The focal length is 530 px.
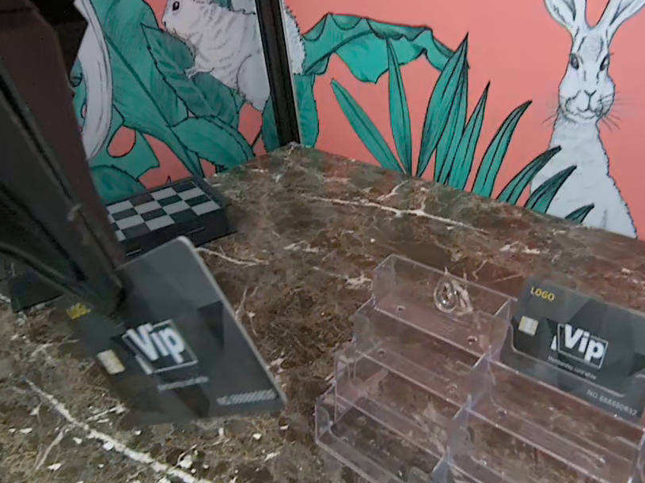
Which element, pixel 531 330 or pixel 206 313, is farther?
pixel 531 330

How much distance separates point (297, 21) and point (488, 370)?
0.710 m

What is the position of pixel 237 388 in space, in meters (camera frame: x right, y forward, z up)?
(-0.024, 0.160, -0.041)

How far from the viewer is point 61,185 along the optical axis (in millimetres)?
162

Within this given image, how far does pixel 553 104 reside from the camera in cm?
61.6

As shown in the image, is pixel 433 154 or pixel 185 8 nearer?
pixel 433 154

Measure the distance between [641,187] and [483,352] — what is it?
0.379m

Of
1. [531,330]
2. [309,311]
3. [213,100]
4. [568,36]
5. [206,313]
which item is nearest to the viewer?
[206,313]

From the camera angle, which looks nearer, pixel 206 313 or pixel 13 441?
pixel 206 313

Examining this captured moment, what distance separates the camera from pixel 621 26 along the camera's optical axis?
531mm

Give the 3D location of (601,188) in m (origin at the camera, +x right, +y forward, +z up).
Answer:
(0.337, 0.605, 0.059)

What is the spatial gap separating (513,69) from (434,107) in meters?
0.134

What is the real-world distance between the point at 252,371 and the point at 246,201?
24.18 inches

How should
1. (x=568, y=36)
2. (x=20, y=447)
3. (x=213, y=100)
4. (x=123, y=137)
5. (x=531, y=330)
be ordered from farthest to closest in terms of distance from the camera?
(x=213, y=100) → (x=123, y=137) → (x=568, y=36) → (x=20, y=447) → (x=531, y=330)

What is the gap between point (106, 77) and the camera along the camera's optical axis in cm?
77.9

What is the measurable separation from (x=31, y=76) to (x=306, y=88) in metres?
0.798

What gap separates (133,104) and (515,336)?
67.0 centimetres

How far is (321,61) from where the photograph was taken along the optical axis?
0.880 metres

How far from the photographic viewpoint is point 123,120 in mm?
807

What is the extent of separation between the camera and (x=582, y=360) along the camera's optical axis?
29.5 cm

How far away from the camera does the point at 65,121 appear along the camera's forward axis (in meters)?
0.166

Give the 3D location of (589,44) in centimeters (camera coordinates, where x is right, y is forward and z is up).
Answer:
(29.9, 56.1, 20.4)

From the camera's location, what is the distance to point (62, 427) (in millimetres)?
439
